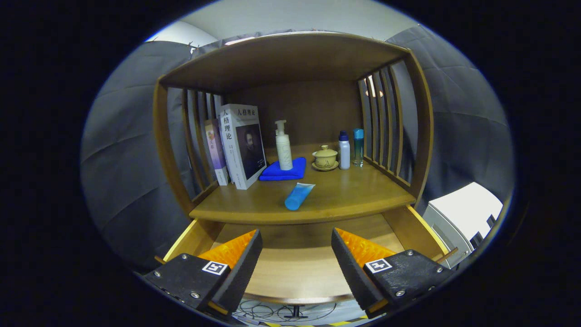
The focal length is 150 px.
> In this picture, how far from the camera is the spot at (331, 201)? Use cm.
30.2 cm
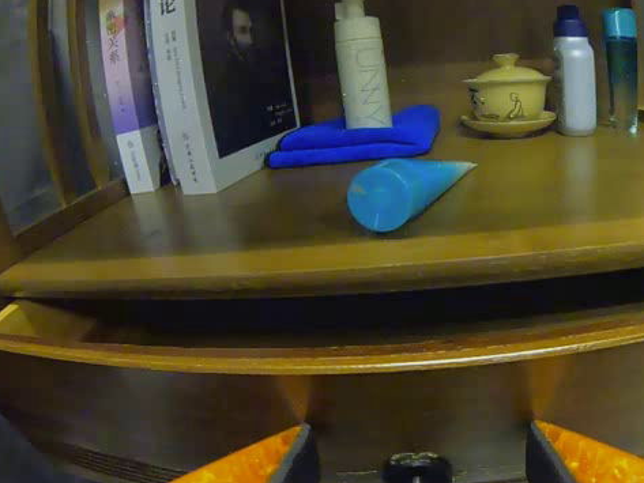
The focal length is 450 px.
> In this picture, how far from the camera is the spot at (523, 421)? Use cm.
11.7 cm
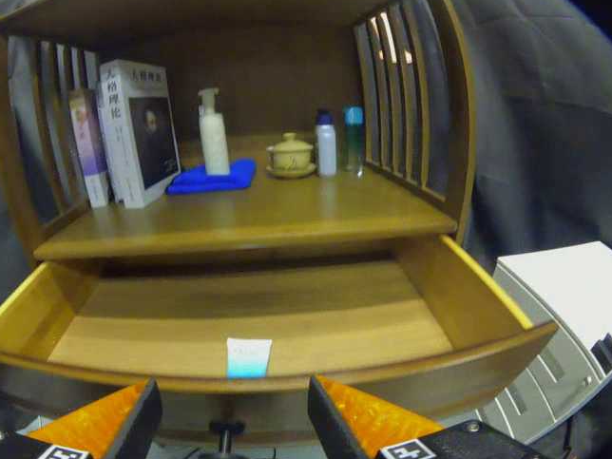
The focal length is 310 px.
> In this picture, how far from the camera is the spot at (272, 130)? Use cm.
61.6 cm
